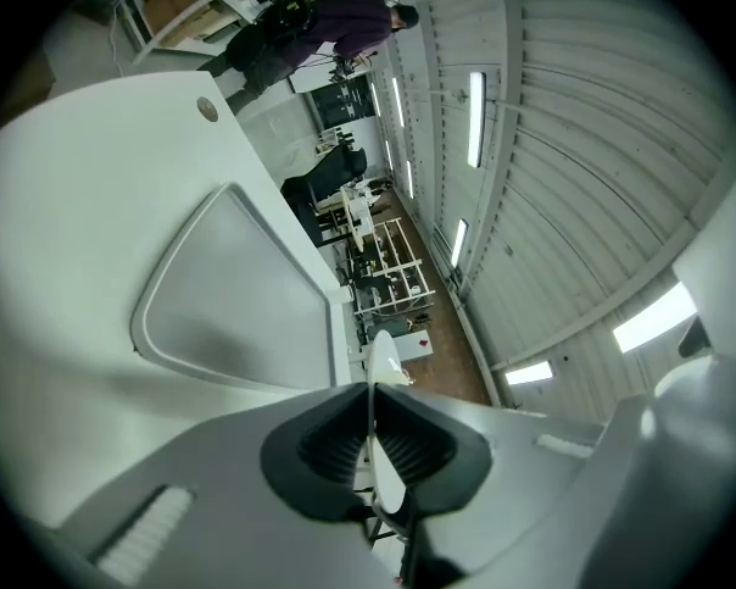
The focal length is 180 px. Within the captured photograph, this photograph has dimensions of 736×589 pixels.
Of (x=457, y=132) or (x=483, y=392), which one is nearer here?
(x=457, y=132)

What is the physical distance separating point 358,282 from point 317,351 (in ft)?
9.04

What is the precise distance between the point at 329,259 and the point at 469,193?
2.24 metres

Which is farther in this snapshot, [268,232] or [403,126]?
[403,126]

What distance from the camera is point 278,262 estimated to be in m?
0.25

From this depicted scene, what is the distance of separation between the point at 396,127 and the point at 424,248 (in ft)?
8.46

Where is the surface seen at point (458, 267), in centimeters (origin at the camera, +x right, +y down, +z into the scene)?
(156.9, -46.9, 296.9)

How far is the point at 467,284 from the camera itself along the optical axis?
2.88m

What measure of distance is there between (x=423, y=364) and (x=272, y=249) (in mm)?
3170

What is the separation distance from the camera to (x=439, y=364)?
9.479 ft

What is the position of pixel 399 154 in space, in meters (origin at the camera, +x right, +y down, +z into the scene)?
(0.636, -2.956, 3.300)

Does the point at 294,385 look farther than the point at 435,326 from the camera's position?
No

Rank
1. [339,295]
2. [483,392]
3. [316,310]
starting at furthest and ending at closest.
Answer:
[483,392], [339,295], [316,310]

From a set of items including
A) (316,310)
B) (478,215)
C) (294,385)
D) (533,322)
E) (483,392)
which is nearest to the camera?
(294,385)

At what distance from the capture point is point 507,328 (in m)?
2.14

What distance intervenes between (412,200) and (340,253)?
1917 mm

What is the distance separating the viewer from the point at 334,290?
449 mm

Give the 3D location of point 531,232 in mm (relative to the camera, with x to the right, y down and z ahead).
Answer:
(1530, -590, 1329)

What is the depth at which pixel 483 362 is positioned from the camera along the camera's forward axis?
99.18 inches

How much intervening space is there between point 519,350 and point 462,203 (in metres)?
2.27

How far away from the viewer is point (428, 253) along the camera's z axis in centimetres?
357.5

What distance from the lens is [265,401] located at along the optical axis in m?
0.16

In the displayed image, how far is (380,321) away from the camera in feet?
10.79
